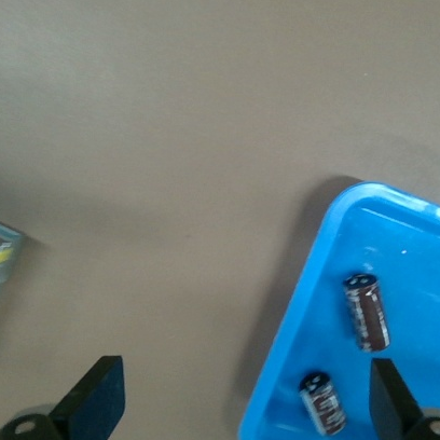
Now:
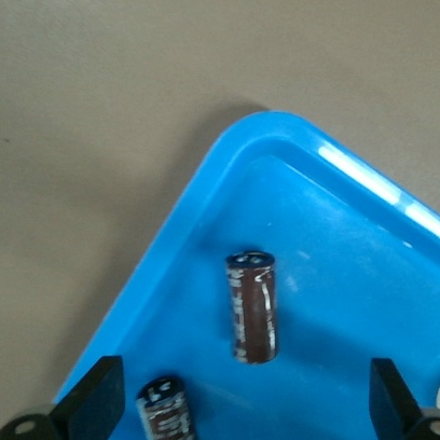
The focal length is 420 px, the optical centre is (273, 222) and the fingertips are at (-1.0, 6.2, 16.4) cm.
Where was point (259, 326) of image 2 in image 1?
[376, 325]
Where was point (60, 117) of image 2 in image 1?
[217, 211]
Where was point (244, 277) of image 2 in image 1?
[360, 294]
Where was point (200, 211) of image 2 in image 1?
[326, 257]
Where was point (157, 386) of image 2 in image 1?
[311, 380]
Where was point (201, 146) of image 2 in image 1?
[314, 213]
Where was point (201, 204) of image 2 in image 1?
[326, 253]
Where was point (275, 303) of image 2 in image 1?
[383, 306]
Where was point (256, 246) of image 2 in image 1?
[359, 269]
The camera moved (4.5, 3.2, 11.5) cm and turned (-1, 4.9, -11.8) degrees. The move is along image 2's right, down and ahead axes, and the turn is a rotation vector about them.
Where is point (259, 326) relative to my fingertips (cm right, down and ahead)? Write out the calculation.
Match in image 1: (376, 325)
Lens distortion: small
Corrected for the turn = (376, 325) rotated by (1, -4.9, 11.8) degrees = (317, 331)
Disparity in x = 317 - 259 = 58 px
Pixels from centre = 317 - 273 = 44 px
Depth = (focal length × move right - pixels from centre × move ahead) / disparity = (420 × 4.5 - 44 × 11.5) / 58 = (1890 - 506) / 58 = 1384 / 58 = 23.9 cm
Right of the camera = (x - centre x) × depth / focal length = (259 - 273) × 23.9 / 420 = -0.8 cm
Down from the camera = (y - centre y) × depth / focal length = (326 - 222) × 23.9 / 420 = 5.9 cm
From the fingertips = (right, down, depth) - fingertips = (-0.8, 5.9, 23.9) - (-1.0, 6.2, 16.4) = (0.2, -0.3, 7.5) cm
Would the fingertips close on that exact spot? no
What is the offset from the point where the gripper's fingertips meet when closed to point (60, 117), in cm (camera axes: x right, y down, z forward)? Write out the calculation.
Match in image 1: (217, 211)
Lens distortion: small
Corrected for the turn = (217, 211) rotated by (1, -4.9, 11.8) degrees = (184, 188)
Disparity in x = 184 - 60 = 124 px
Pixels from centre = 184 - 273 = -89 px
Depth = (focal length × move right - pixels from centre × move ahead) / disparity = (420 × 4.5 - (-89) × 11.5) / 124 = (1890 - (-1023.5)) / 124 = 2913.5 / 124 = 23.5 cm
Right of the camera = (x - centre x) × depth / focal length = (60 - 273) × 23.5 / 420 = -11.9 cm
Down from the camera = (y - centre y) × depth / focal length = (117 - 222) × 23.5 / 420 = -5.9 cm
From the fingertips = (right, down, depth) - fingertips = (-11.9, -5.9, 23.5) - (-1.0, 6.2, 16.4) = (-10.9, -12.1, 7.1) cm
Would the fingertips close on that exact spot? no
